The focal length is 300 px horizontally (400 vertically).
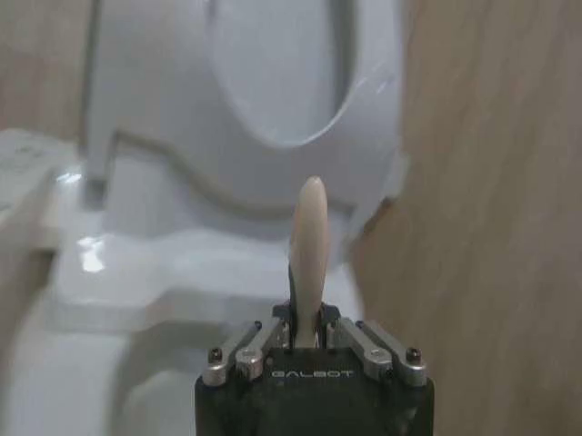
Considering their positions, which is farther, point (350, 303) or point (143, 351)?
point (350, 303)

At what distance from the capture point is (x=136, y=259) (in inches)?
12.08

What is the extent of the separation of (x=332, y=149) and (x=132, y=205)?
238mm

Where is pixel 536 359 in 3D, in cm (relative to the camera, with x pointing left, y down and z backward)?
(-38.4, 15.9, -45.9)

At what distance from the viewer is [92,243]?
293mm

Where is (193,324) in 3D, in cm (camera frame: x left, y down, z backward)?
(10.8, 8.1, -31.8)

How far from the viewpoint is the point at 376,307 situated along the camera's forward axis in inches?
29.67

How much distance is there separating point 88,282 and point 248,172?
0.580 ft

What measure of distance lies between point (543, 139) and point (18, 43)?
0.880 m

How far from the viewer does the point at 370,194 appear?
1.408 feet

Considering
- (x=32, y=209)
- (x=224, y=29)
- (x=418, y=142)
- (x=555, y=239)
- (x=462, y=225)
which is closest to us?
(x=32, y=209)

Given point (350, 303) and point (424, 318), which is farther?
point (424, 318)

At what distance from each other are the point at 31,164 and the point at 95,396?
0.632 feet

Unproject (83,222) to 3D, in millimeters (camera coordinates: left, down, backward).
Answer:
(213, -2, -298)

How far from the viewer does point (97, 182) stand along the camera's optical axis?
1.011 ft

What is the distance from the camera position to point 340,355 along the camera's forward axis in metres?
0.133

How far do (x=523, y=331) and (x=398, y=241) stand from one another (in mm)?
293

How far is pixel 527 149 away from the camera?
0.518 meters

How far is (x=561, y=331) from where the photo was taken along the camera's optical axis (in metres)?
0.440

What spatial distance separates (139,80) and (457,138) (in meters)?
0.622

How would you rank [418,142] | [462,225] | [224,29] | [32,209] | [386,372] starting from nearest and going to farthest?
1. [386,372]
2. [32,209]
3. [224,29]
4. [462,225]
5. [418,142]

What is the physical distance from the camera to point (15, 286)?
25.0 cm
